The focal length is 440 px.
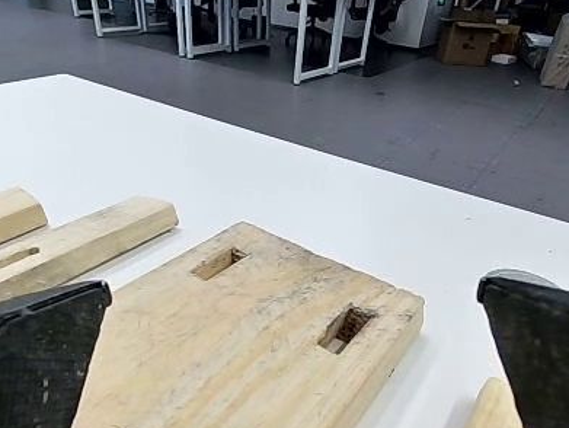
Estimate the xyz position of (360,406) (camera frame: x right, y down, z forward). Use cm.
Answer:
(3.4, 8.7, 19.0)

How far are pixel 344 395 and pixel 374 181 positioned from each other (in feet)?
0.91

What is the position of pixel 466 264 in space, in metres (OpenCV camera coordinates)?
(0.132, 0.037, 0.315)

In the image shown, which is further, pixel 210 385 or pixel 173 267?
pixel 173 267

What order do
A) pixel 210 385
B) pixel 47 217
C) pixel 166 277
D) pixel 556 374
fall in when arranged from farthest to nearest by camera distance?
pixel 47 217 > pixel 166 277 > pixel 210 385 > pixel 556 374

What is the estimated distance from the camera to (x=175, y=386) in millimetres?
181

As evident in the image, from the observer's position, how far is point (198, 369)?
0.624 ft

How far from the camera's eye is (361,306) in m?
0.23

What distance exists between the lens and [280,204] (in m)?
0.38

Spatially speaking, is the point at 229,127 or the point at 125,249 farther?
the point at 229,127

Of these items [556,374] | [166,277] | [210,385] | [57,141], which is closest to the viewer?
[556,374]

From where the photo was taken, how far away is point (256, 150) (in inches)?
18.91

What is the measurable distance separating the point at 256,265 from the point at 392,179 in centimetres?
21.8

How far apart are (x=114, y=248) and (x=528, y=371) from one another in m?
0.27

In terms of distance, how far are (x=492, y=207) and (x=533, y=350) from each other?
351 millimetres

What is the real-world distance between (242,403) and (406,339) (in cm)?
9.9

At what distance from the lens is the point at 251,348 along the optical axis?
20.2 centimetres

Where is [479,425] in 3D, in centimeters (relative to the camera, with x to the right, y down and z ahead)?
(8.1, 8.8, 17.3)

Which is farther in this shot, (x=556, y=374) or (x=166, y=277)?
(x=166, y=277)

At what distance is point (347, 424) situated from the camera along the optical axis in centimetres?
18.0

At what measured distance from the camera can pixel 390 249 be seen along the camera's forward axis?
0.33 metres

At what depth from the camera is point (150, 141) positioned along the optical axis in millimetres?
487

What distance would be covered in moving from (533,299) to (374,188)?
343mm
